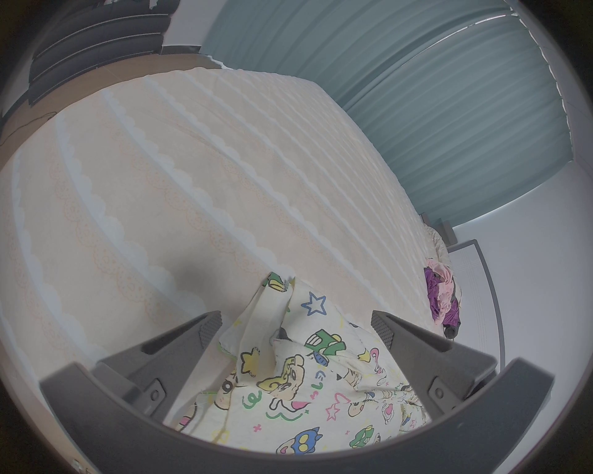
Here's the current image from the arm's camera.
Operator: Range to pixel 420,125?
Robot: 0.936 m
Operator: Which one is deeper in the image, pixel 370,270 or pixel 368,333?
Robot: pixel 370,270
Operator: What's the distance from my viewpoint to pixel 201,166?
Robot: 0.150 m
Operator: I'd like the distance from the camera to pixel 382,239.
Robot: 0.380 m
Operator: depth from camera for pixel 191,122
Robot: 0.159 m
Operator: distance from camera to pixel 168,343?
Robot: 0.048 m
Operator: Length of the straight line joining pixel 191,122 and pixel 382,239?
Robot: 0.449 m
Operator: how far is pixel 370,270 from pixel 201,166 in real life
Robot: 0.313 m
